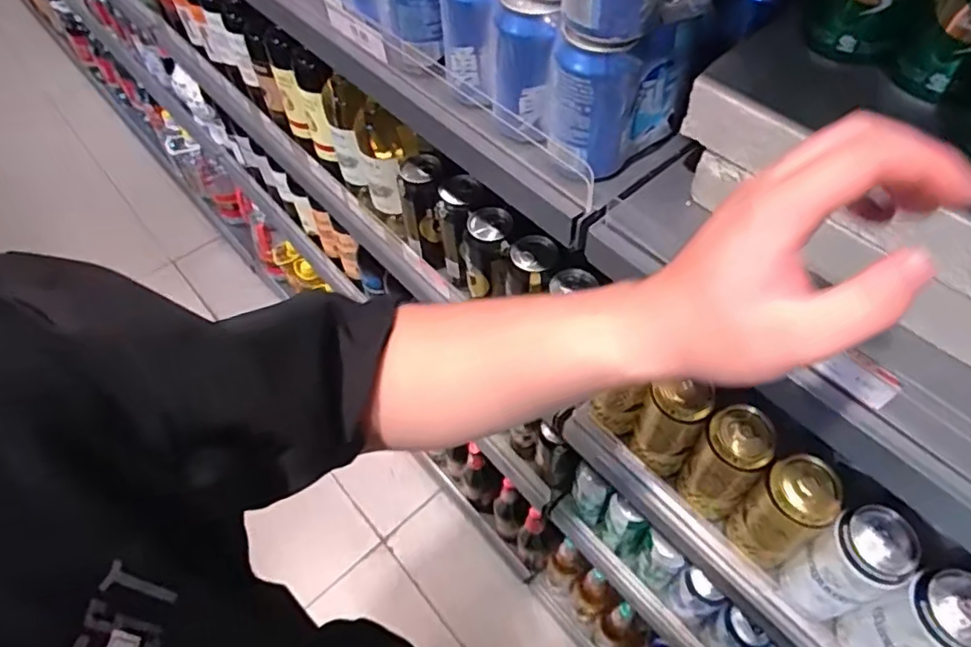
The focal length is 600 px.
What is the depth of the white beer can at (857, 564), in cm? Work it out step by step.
Opposite edges: (797, 613), (907, 522)
Actual span ≈ 13.0 cm
Span in the image = √((907 - 797)² + (613 - 522)²) = 143 px
Distance = focal length · actual span / span in the image = 600 · 13.0 / 143 = 54.5 cm
